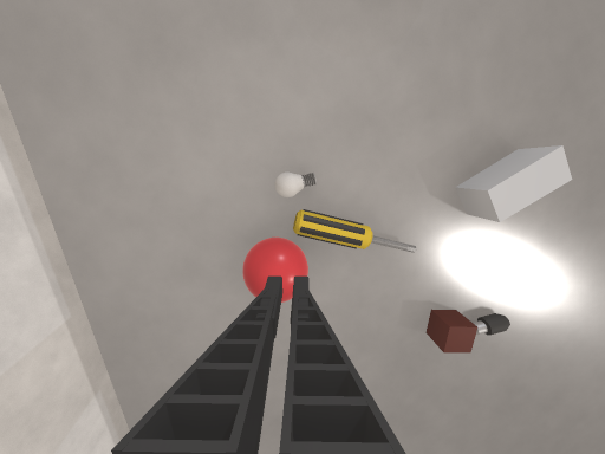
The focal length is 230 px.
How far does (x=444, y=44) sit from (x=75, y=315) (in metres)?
0.52

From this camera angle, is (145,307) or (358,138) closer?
(358,138)

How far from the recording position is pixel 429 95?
0.707 ft

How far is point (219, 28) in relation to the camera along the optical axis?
0.19m

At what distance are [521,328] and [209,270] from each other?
380mm

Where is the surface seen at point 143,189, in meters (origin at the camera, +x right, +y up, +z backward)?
(-0.146, 0.034, -0.214)

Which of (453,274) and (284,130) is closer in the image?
(284,130)

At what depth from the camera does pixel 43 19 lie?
17.8cm

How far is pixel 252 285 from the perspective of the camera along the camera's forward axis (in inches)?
7.47

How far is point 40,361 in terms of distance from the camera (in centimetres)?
26.5

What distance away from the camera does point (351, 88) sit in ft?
0.68

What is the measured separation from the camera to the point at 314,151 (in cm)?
21.9

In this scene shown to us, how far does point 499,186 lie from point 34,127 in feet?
1.30

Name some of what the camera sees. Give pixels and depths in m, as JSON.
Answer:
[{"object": "cube", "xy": [451, 331], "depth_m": 0.243}, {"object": "ball", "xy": [274, 263], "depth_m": 0.185}, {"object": "bulb", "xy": [293, 183], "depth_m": 0.203}, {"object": "plug", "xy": [492, 324], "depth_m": 0.263}, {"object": "screwdriver", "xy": [340, 232], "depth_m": 0.215}, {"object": "block", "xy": [514, 182], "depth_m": 0.202}]

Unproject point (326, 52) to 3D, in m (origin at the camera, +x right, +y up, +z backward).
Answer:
(0.021, 0.149, -0.200)

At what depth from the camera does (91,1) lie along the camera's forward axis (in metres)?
0.18

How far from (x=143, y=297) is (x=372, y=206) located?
25.1cm
